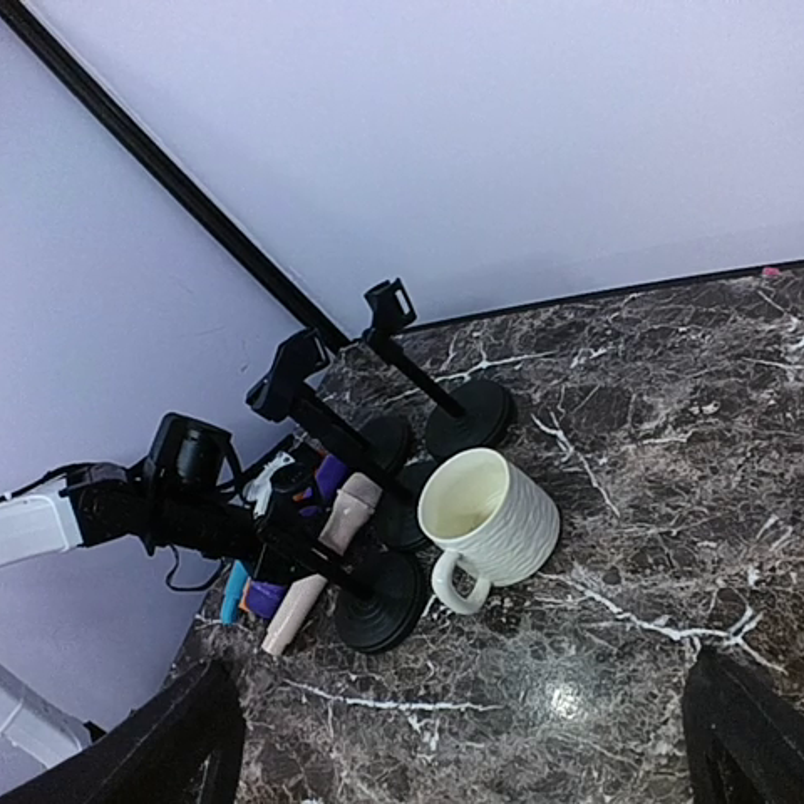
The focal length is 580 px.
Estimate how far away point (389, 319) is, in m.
0.558
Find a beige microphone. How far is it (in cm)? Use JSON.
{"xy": [282, 635], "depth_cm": 56.8}
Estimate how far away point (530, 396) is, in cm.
62.8
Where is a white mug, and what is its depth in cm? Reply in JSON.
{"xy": [513, 528], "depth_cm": 44.8}
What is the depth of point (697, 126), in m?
0.464
